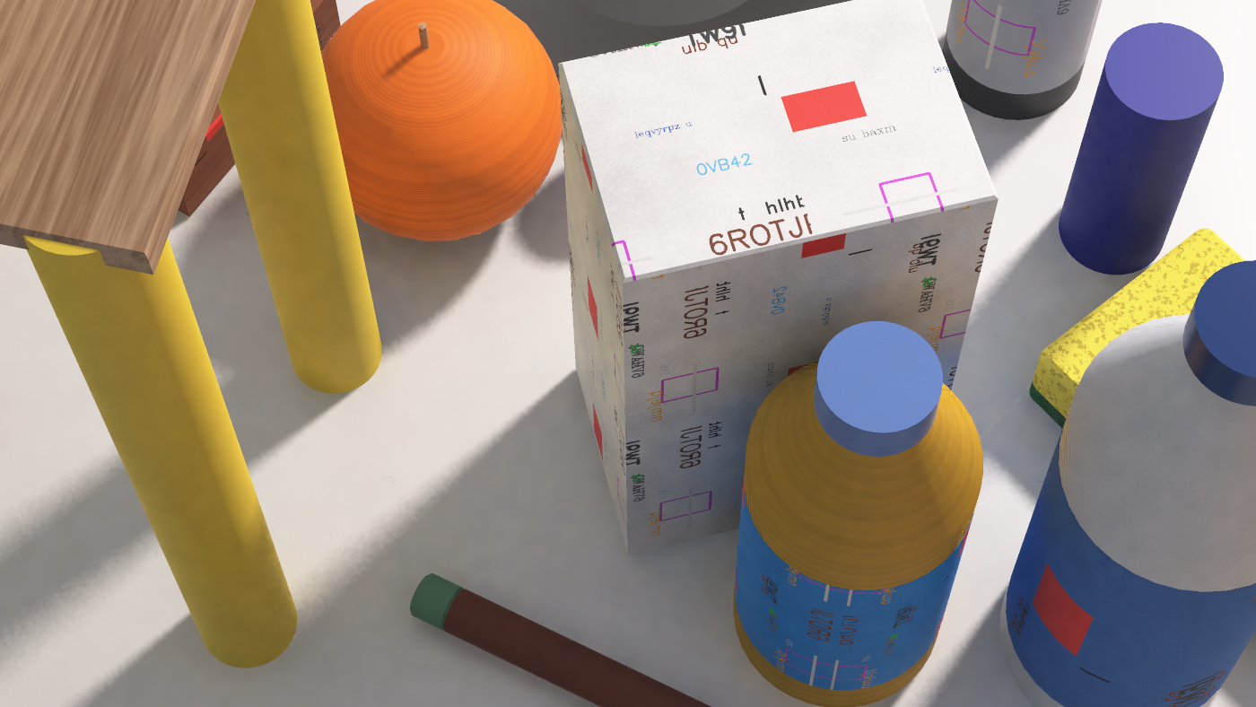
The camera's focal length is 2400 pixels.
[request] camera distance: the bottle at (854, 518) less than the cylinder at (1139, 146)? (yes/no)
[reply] Yes
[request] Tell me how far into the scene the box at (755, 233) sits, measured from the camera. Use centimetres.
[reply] 57.1 cm
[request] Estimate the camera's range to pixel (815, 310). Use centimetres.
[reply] 60.3 cm
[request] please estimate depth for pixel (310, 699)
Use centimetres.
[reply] 69.0 cm
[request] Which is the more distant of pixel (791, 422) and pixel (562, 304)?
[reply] Pixel (562, 304)
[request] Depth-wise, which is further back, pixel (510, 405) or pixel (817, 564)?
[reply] Pixel (510, 405)
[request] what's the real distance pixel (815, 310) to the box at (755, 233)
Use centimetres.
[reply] 4.0 cm
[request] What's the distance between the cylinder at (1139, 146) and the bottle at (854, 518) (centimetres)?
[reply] 17.0 cm
